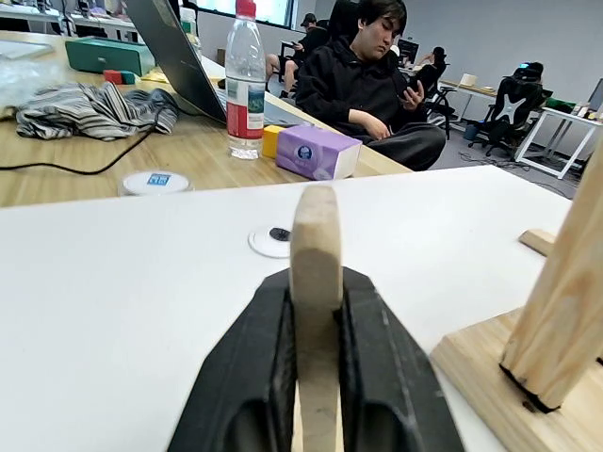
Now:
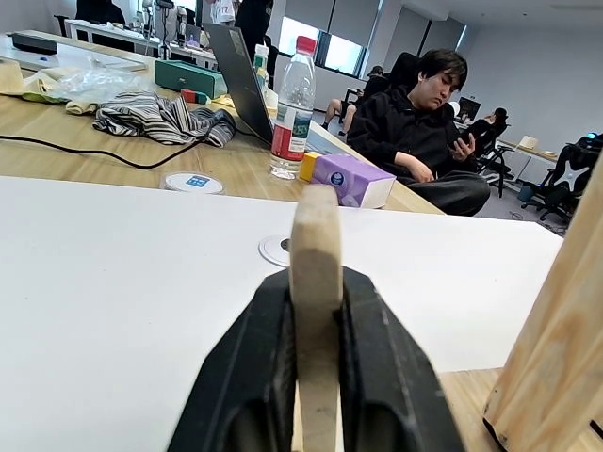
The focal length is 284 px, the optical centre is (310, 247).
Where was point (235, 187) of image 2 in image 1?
[200, 179]
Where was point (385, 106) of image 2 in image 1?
[330, 61]
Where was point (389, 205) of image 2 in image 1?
[359, 172]
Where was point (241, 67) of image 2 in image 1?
[174, 40]
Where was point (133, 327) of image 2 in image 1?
[149, 357]
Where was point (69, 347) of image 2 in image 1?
[89, 395]
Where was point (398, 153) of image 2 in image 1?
[351, 111]
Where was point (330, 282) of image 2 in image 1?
on the gripper
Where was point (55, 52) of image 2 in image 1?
out of view
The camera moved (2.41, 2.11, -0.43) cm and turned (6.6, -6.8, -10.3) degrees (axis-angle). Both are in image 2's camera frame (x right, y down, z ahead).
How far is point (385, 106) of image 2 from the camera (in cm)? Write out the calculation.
Same point in image 1: (330, 61)
Lens distortion: small
Without the rotation = (330, 61) rotated by (-6.6, 6.8, 10.3) degrees = (391, 110)
Disparity in x = 391 - 385 = 6 px, too small to triangulate
Estimated depth ≈ 122.2 cm
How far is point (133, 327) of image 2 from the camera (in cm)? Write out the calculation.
Same point in image 1: (149, 357)
Lens distortion: small
Without the rotation = (149, 357) rotated by (-6.6, 6.8, 10.3) degrees = (166, 360)
Disparity in x = 166 - 133 = 33 px
Pixels from centre = 166 - 310 = -144 px
Depth = (focal length · move right - pixels from centre · move ahead) / disparity = (284 · 2.41 - (-144) · (-0.43)) / 33 = (684.44 - 61.92) / 33 = 622.52 / 33 = 18.9 cm
